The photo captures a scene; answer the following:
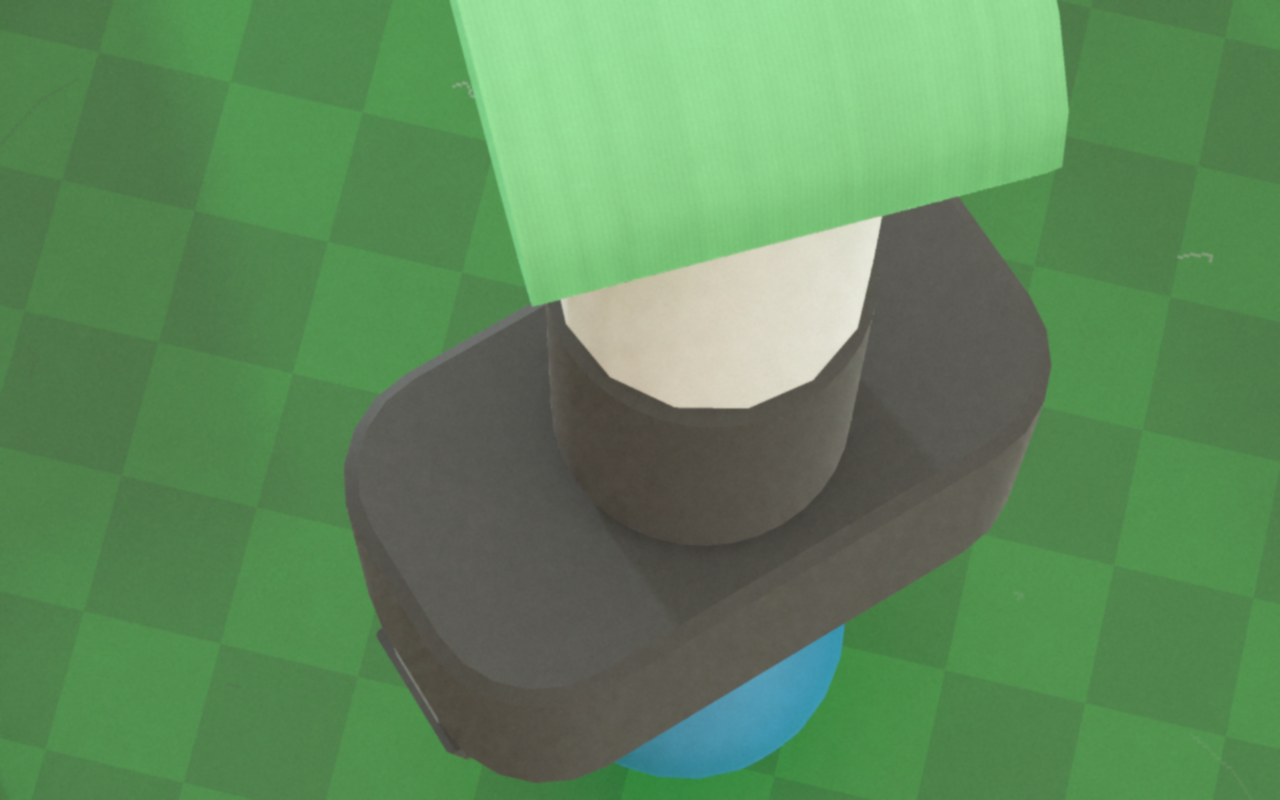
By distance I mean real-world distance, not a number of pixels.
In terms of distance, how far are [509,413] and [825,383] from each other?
68mm

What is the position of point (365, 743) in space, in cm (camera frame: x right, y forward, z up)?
(-5.8, 64.1, -7.3)

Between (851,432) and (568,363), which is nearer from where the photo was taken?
(568,363)

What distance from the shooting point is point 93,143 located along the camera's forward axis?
0.668 metres

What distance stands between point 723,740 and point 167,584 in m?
0.174

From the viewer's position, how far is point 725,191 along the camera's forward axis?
30.8cm

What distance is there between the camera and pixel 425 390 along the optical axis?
17.42 inches

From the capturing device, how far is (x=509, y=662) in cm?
42.8

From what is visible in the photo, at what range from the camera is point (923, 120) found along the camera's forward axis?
308mm

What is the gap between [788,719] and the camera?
52.5 centimetres

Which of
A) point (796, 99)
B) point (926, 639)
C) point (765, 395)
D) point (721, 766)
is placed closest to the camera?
point (796, 99)

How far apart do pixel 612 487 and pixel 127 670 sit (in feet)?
0.827

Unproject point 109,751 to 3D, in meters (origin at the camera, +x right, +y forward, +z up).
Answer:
(-0.112, 0.642, -0.074)

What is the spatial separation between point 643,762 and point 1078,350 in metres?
0.176

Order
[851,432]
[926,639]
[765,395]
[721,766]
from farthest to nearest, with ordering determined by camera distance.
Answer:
[926,639], [721,766], [851,432], [765,395]

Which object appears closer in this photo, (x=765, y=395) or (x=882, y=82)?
(x=882, y=82)

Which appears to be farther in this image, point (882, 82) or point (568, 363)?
point (568, 363)

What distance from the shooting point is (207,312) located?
26.00 inches

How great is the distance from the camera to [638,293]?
0.355 meters

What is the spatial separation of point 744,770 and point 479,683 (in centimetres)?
21.9

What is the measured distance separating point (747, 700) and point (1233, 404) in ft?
0.600

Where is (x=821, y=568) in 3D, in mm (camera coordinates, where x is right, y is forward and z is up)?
(26, 439, -24)

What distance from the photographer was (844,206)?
1.039 feet
